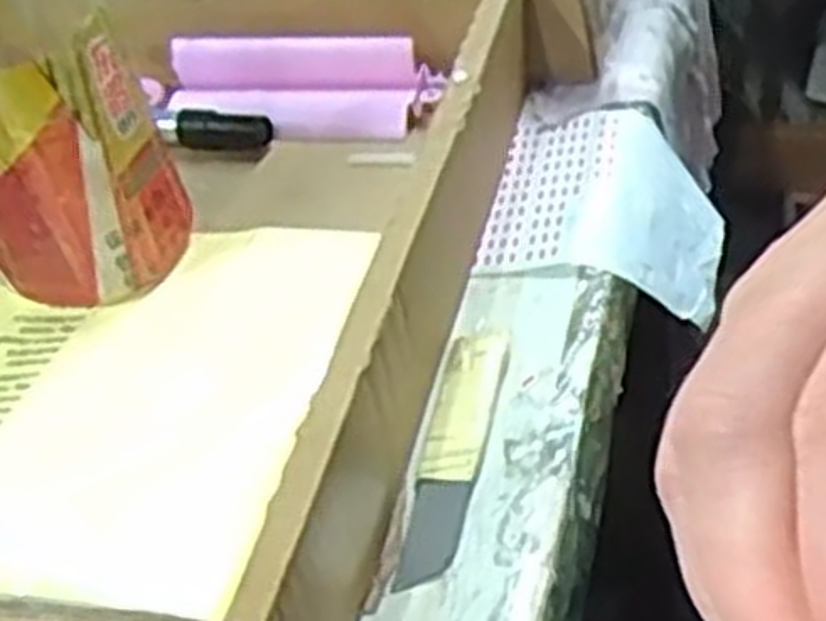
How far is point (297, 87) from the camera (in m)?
0.510
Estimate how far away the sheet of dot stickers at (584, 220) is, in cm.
48.8
